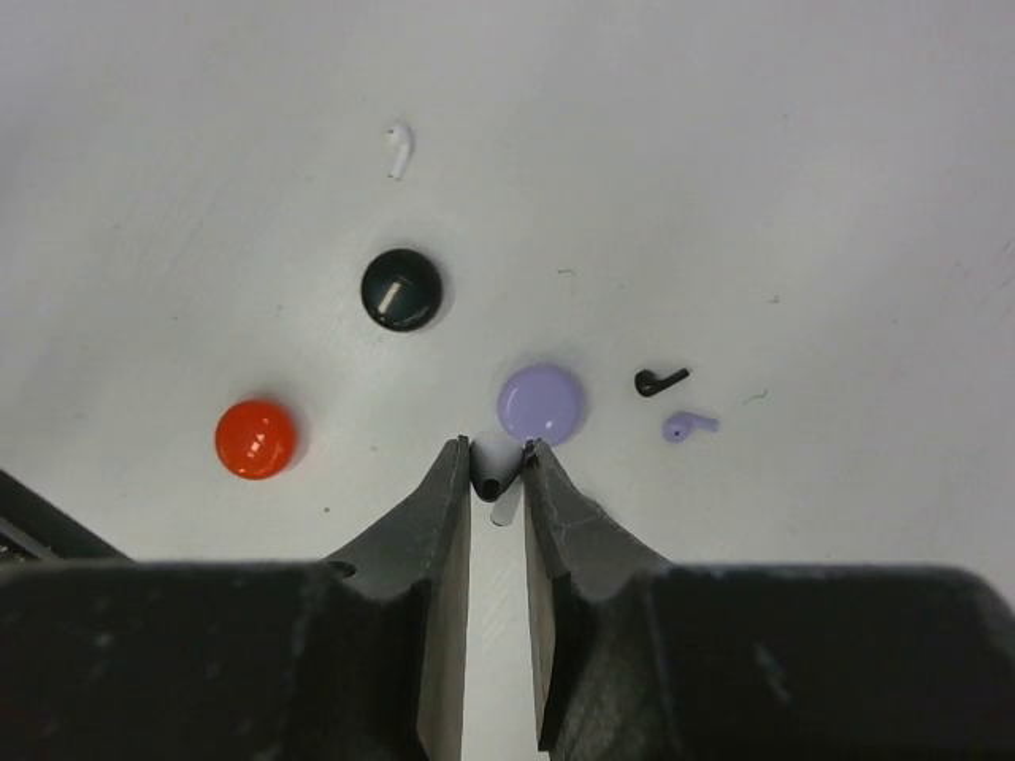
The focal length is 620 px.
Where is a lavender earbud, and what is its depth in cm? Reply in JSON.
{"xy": [682, 424], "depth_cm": 36.5}
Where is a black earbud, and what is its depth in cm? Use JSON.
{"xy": [651, 384], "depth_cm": 36.5}
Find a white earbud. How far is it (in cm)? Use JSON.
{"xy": [400, 135], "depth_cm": 37.1}
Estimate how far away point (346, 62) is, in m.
0.374
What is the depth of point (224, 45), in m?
0.378
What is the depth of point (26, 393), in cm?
39.5
